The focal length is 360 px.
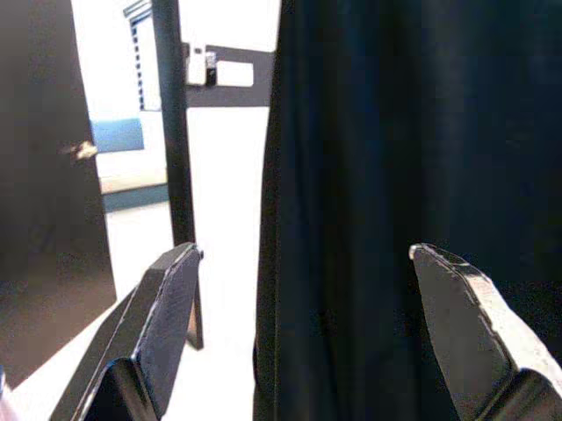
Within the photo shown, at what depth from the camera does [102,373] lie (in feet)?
0.208

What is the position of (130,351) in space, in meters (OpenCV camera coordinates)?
(-0.029, 0.027, 0.067)

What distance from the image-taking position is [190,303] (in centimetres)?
10.0

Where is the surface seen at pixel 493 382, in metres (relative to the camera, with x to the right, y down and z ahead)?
(0.041, 0.033, 0.068)

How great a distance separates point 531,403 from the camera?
64 millimetres

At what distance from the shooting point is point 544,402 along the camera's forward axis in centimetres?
6.3

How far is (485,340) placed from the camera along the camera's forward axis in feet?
0.234

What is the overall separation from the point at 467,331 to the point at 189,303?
0.070m

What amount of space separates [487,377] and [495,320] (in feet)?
0.037

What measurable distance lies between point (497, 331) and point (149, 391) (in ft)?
0.233

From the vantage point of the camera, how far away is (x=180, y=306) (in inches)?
3.59

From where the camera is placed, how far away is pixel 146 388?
0.071 m

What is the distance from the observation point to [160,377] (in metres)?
0.076

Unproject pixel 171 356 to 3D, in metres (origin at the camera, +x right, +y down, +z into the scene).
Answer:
(-0.026, 0.035, 0.083)

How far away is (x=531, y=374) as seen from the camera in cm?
6.2

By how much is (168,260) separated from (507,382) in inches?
3.16
